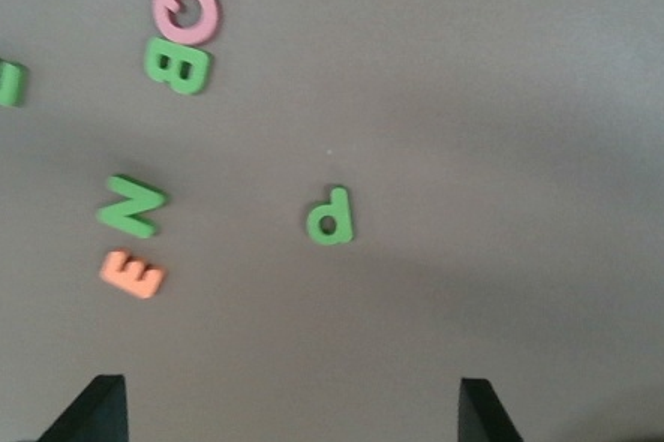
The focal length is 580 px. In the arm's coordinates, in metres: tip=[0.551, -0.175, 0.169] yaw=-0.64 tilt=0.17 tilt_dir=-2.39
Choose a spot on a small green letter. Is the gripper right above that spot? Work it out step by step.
Small green letter: at (329, 219)
Spot straight below the gripper: (319, 223)
Gap right in the image ≈ 0.005 m
Gap up in the image ≈ 0.001 m
Image right, in the arm's axes = (cos(yaw), sin(yaw)) = (cos(-0.64), sin(-0.64)) = (0.802, -0.597)
Image up, in the arm's axes = (-sin(yaw), cos(yaw)) = (0.597, 0.802)
Move = gap right × image right + gap up × image up = 0.005 × (0.802, -0.597) + 0.001 × (0.597, 0.802) = (0.005, -0.002) m
New position = tip + move = (0.551, -0.175) + (0.005, -0.002) = (0.556, -0.177) m
Distance to move = √(0.005² + (-0.002)²) = 0.005 m
Lined up (within 0.02 m)? 0.005 < 0.02, so yes
